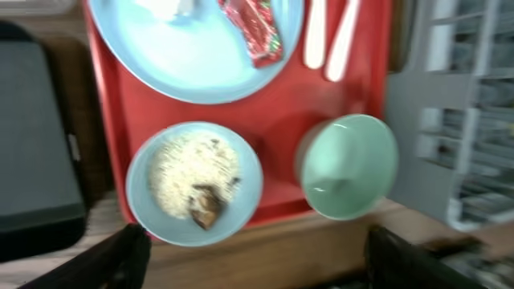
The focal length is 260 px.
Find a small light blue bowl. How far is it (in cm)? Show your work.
Position in the image: (177, 231)
Endpoints: (126, 184), (263, 184)
Apparent size = 263 - 126 = 137 px
Actual size ≈ 12.6 cm
Depth = focal length · actual size / apparent size = 260 · 12.6 / 137 = 23.9 cm
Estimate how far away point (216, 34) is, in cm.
25.1
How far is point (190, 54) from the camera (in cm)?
24.8
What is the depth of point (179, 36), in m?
0.242
